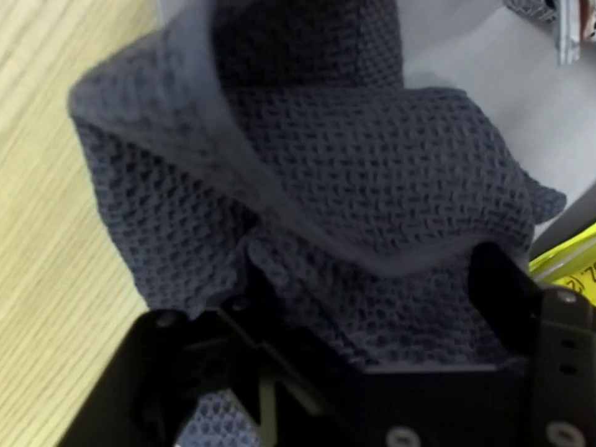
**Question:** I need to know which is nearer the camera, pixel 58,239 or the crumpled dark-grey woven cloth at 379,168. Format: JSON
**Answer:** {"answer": "crumpled dark-grey woven cloth at 379,168"}

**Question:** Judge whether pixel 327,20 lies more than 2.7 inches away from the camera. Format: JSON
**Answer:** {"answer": true}

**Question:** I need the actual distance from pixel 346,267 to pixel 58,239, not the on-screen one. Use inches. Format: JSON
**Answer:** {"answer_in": 4.6}

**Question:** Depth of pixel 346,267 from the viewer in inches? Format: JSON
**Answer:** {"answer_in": 5.4}

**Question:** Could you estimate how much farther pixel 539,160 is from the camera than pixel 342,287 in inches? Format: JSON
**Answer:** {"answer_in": 1.5}

